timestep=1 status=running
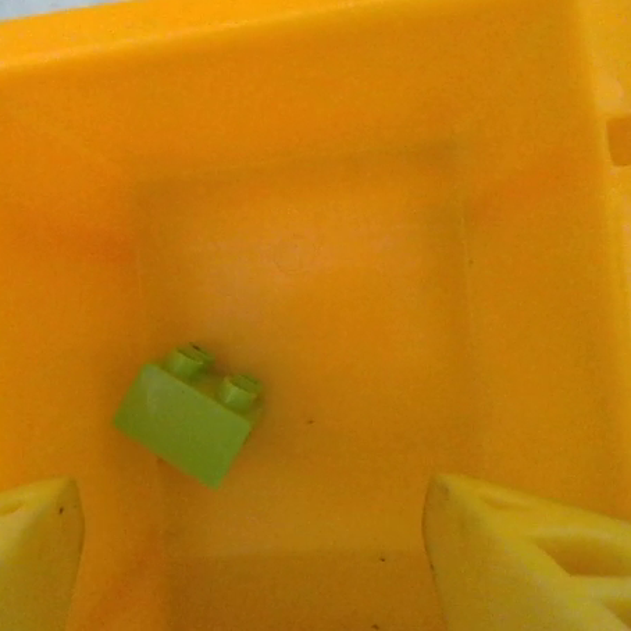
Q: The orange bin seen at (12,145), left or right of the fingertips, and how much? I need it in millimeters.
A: 46 mm to the left.
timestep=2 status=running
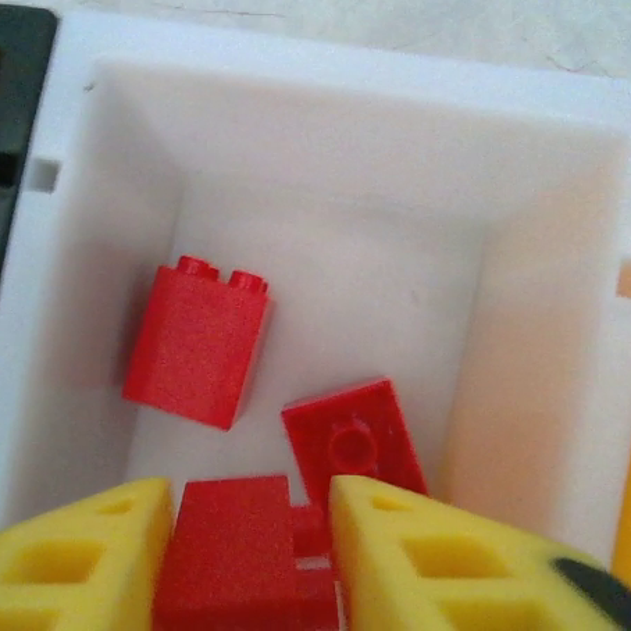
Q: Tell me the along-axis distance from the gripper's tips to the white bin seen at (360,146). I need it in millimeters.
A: About 62 mm.
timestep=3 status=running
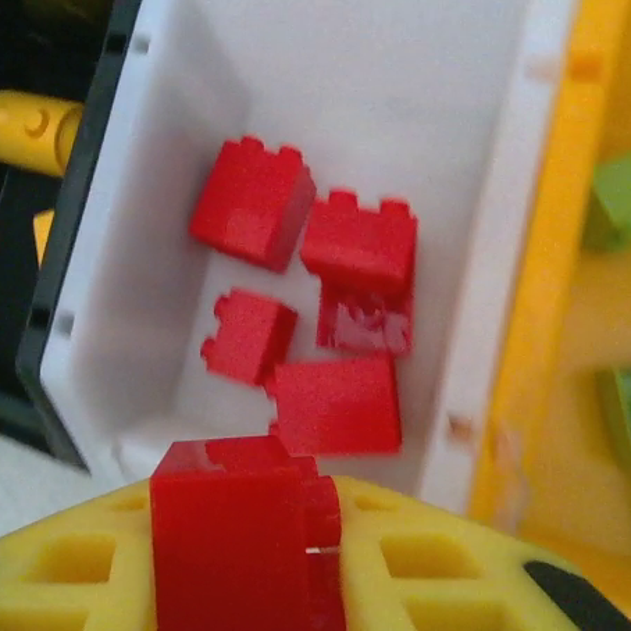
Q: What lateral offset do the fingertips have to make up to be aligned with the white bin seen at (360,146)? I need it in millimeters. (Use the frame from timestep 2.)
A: 26 mm to the right.
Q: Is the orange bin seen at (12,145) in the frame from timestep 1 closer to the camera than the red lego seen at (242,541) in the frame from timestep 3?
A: No.
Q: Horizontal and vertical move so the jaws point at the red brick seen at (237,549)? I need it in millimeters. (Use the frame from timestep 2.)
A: 2 mm to the left, then 0 mm down.
